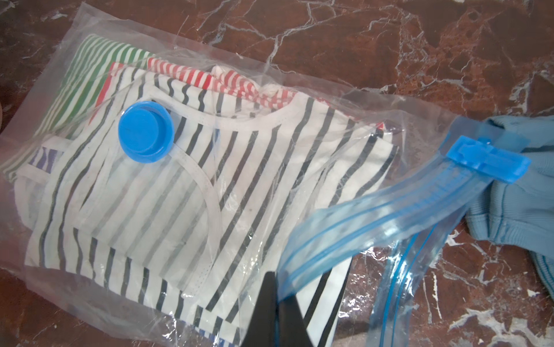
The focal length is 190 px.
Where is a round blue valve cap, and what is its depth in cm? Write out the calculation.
Pixel: (146, 132)
Edges: (146, 101), (146, 163)
Size in the image = 163 - 101 = 62 px
Real size: about 5.1 cm
Depth = focal length * real size / size in the image = 190 * 5.1 / 62 = 15.6 cm
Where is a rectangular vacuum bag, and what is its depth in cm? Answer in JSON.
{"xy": [78, 33], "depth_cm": 26.7}
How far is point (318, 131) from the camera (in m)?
0.196
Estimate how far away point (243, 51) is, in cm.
24.3
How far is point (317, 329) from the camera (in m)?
0.155
